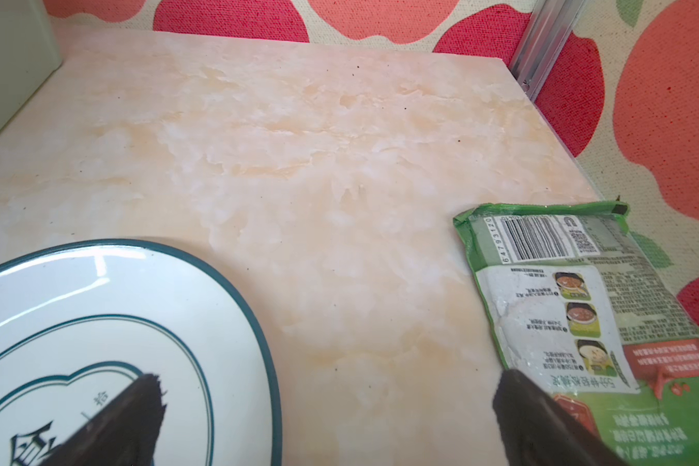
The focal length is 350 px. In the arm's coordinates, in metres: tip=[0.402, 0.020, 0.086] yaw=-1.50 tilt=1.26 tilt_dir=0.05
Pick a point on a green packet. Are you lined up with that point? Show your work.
Green packet: pixel (605, 352)
Going straight down, the gripper lands at: (309, 454)
Gap right in the image ≈ 0.149 m
Gap up in the image ≈ 0.040 m
Image right, in the arm's axes = (cos(yaw), sin(yaw)) = (cos(-1.50), sin(-1.50)) = (0.071, -0.997)
Image up, in the arm's axes = (-sin(yaw), cos(yaw)) = (0.997, 0.071)
Move = gap right * image right + gap up * image up = 0.149 * (0.071, -0.997) + 0.040 * (0.997, 0.071) = (0.050, -0.146) m
Target = tip + move = (0.402, 0.020) + (0.050, -0.146) = (0.452, -0.126) m
Distance to move = sqrt(0.050^2 + (-0.146)^2) = 0.154 m
Lined up (within 0.02 m)? 0.154 >= 0.02, so no
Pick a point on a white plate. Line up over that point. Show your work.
White plate: pixel (14, 320)
Going straight down, the gripper lands at: (309, 454)
Gap right in the image ≈ -0.142 m
Gap up in the image ≈ 0.046 m
Image right, in the arm's axes = (cos(yaw), sin(yaw)) = (cos(-1.50), sin(-1.50)) = (0.071, -0.997)
Image up, in the arm's axes = (-sin(yaw), cos(yaw)) = (0.997, 0.071)
Move = gap right * image right + gap up * image up = -0.142 * (0.071, -0.997) + 0.046 * (0.997, 0.071) = (0.036, 0.145) m
Target = tip + move = (0.402, 0.020) + (0.036, 0.145) = (0.438, 0.165) m
Distance to move = sqrt(0.036^2 + 0.145^2) = 0.149 m
Lined up before the move (within 0.02 m)? 0.149 >= 0.02, so no
